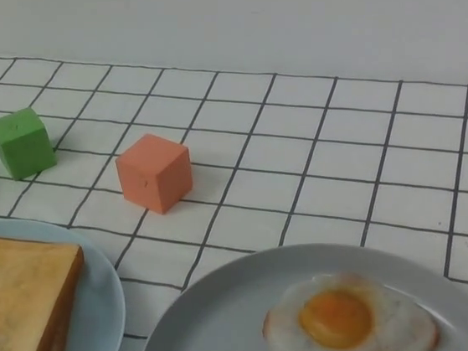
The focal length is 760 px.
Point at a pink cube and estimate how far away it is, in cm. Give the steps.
Location: (154, 167)
Edges: (119, 156), (190, 188)
Size in pixels = sqrt((190 - 119)**2 + (188 - 156)**2) = 78 px
Physical size ~ 5.4 cm
Distance = focal length * physical size / size in pixels = 760 * 5.4 / 78 = 52.6 cm
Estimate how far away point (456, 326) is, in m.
0.401
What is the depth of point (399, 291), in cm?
42.3
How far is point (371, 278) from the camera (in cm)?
43.1
